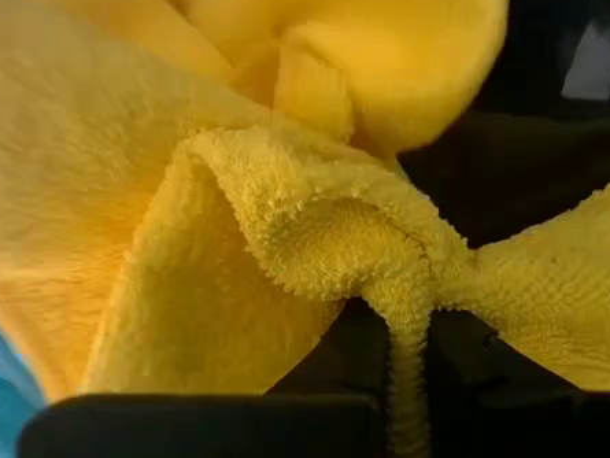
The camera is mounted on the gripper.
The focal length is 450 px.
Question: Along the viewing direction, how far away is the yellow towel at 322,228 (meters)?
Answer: 0.093 meters

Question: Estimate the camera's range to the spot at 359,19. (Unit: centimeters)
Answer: 10.1 centimeters

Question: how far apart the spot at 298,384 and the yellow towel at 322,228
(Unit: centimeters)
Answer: 3.9 centimeters

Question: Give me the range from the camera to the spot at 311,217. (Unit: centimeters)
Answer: 9.1 centimeters

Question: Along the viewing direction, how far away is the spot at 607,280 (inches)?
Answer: 3.5 inches

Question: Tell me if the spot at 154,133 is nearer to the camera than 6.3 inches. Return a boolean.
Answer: true

